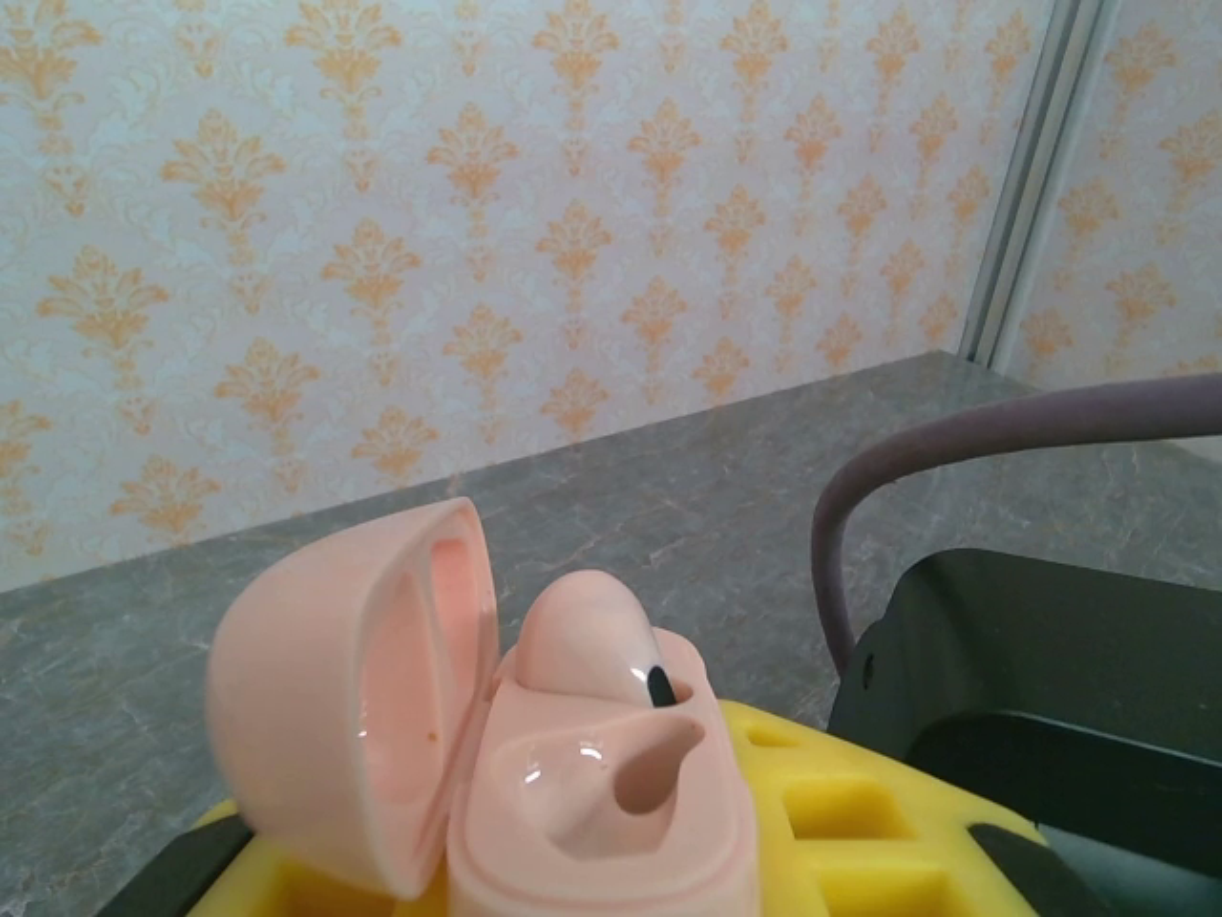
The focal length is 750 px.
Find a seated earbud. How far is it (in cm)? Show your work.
Position in the image: (587, 644)
Endpoints: (523, 624), (656, 643)
Size in the image = √((656 − 523)² + (643 − 624)²) = 134 px
Actual size ≈ 1.5 cm
Depth = focal length × actual size / size in the image = 750 × 1.5 / 134 = 8.4 cm
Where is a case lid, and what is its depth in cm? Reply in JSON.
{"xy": [354, 658], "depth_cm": 5.9}
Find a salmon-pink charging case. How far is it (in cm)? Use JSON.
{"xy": [613, 807], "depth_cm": 6.7}
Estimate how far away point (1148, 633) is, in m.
0.101
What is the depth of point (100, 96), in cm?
36.1
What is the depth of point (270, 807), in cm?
5.8
